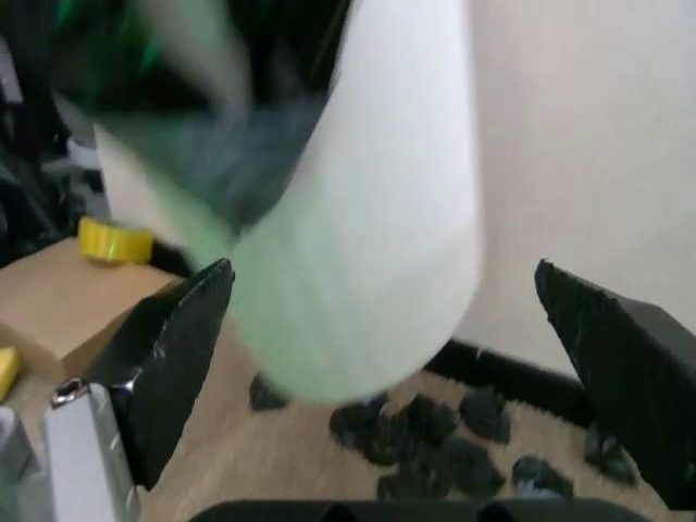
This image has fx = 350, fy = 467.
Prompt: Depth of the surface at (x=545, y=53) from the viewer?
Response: 36.4 centimeters.

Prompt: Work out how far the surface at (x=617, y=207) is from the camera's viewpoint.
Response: 37.6 centimeters.

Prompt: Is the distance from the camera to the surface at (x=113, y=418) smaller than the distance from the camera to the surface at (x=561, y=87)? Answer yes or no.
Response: Yes.

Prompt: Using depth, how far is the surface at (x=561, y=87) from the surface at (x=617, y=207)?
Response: 11.5 centimeters.

